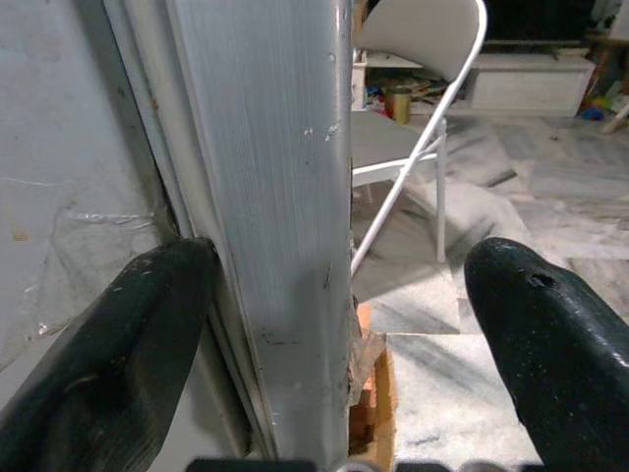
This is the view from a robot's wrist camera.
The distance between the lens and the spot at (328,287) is 11 cm.
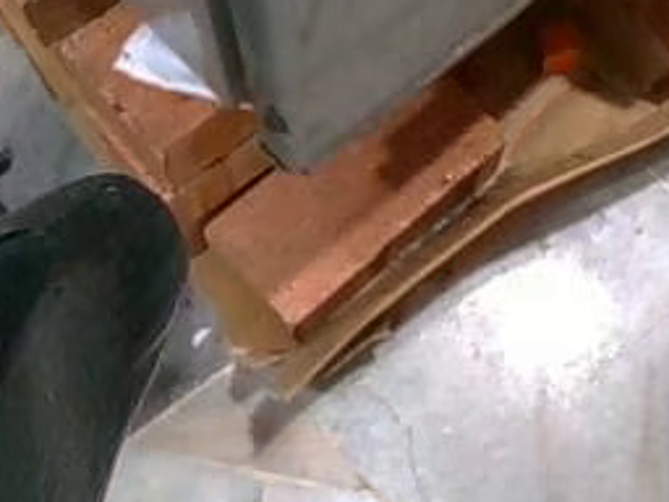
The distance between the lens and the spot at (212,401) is 73 cm.
